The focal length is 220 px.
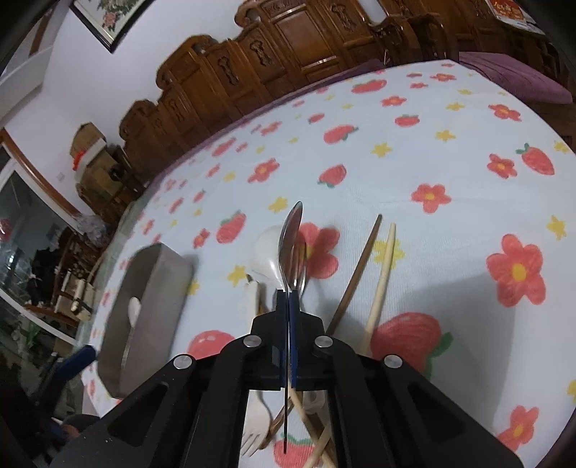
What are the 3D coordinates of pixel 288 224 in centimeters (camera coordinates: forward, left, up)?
(15.4, -0.1, 1.3)

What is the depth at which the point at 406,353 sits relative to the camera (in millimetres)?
109

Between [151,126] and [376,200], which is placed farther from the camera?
[151,126]

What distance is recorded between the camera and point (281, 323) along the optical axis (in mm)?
93

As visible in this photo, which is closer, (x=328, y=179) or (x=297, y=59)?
(x=328, y=179)

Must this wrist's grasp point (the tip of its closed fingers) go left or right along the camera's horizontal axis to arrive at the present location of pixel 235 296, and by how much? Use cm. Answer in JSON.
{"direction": "left", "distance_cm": 5.1}

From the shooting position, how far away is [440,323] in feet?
0.349

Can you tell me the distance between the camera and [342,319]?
0.472 feet

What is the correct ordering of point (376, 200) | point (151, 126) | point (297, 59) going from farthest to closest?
1. point (151, 126)
2. point (297, 59)
3. point (376, 200)

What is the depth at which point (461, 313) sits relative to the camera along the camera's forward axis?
0.101m

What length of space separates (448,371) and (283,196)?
0.239m

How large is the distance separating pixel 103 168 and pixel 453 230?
2.299 m

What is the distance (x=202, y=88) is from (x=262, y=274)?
1395mm

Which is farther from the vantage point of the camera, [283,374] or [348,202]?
[348,202]

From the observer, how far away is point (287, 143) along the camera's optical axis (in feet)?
1.125

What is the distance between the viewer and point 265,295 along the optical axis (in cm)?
18.9

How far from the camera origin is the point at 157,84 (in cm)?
104.1

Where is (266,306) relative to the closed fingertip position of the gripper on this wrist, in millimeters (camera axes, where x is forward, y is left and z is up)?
(51, 18, -17)

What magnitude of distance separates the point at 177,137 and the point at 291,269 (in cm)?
162.9

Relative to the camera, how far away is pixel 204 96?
108.5 centimetres

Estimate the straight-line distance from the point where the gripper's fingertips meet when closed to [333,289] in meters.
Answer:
0.047

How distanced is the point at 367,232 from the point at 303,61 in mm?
1124

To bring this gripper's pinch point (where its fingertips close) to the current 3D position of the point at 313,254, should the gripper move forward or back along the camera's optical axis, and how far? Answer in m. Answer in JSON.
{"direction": "forward", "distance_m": 0.060}

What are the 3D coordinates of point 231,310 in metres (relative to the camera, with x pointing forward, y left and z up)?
(0.200, 0.052, -0.065)

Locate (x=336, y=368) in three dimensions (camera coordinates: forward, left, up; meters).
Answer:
(0.063, -0.016, -0.042)

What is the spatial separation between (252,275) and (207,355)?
9.2 centimetres

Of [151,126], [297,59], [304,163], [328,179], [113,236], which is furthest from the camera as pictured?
[113,236]
